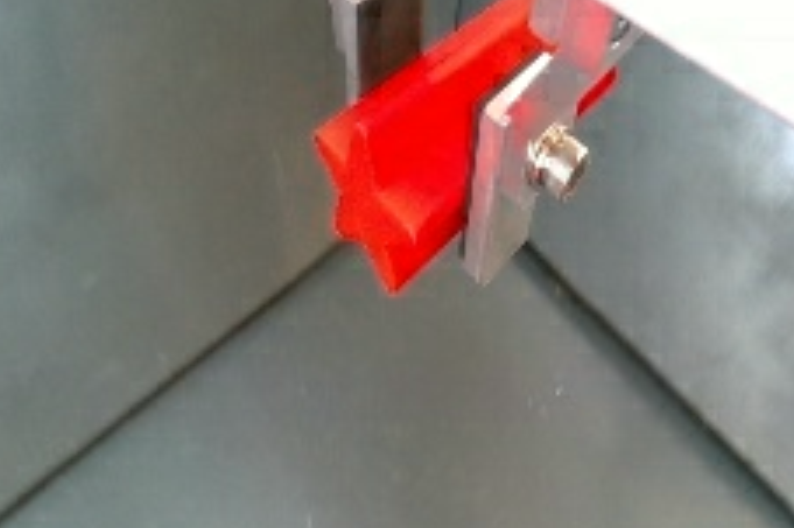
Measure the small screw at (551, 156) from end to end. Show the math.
Real span ≈ 1.1 cm
Edges: (532, 147), (582, 172)
Span in the image = sqrt((582 - 532)^2 + (172 - 147)^2) = 56 px
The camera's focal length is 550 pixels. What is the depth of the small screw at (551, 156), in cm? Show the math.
Depth = focal length * real span / span in the image = 550 * 1.1 / 56 = 10.8 cm
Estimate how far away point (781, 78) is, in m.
0.061
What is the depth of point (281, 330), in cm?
30.0
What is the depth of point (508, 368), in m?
0.297
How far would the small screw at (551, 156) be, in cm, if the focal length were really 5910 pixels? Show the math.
Depth = focal length * real span / span in the image = 5910 * 1.1 / 56 = 116.1 cm
